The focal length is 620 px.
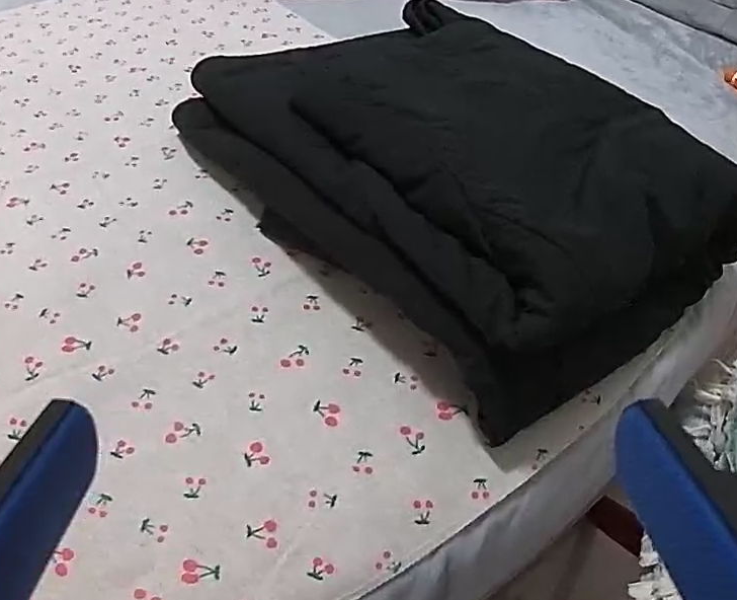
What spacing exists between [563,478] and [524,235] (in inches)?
5.89

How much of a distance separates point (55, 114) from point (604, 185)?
43.0 cm

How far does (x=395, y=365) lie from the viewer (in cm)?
34.4

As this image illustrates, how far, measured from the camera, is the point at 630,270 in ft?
1.005

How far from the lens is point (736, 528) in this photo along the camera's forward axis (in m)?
0.075

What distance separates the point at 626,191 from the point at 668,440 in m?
0.284

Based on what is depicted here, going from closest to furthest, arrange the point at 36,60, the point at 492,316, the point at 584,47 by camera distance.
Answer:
the point at 492,316 < the point at 36,60 < the point at 584,47

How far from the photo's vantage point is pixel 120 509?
0.262 meters

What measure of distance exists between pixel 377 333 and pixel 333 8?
0.474 meters

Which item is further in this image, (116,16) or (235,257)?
(116,16)

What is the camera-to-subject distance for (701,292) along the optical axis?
40.2 centimetres

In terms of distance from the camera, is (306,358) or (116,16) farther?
(116,16)

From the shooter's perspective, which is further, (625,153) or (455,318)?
(625,153)

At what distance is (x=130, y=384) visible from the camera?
30.9cm

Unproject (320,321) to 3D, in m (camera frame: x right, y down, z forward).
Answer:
(-0.028, 0.013, 0.358)

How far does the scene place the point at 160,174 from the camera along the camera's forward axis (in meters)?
0.425

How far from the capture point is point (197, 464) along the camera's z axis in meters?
0.286

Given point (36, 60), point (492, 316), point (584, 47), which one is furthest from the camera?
point (584, 47)

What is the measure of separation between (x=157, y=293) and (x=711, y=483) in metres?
0.323

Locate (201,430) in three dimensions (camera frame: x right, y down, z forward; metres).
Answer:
(-0.082, 0.066, 0.299)

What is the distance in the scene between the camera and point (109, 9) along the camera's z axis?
2.004 feet

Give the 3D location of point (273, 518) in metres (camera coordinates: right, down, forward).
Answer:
(-0.043, 0.101, 0.274)

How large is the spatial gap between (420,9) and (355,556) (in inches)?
20.17
